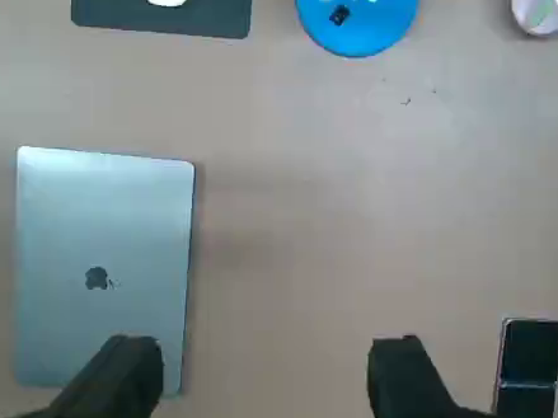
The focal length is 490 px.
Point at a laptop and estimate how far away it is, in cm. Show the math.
Location: (103, 219)
Opposite edges: (17, 265), (187, 276)
Size in pixels = √((187 − 17)² + (276 − 265)²) = 170 px
Real size ≈ 21.0 cm
Distance = focal length × real size / size in pixels = 490 × 21.0 / 170 = 60.5 cm
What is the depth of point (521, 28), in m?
0.56
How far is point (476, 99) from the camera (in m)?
0.57
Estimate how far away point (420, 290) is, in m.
0.60
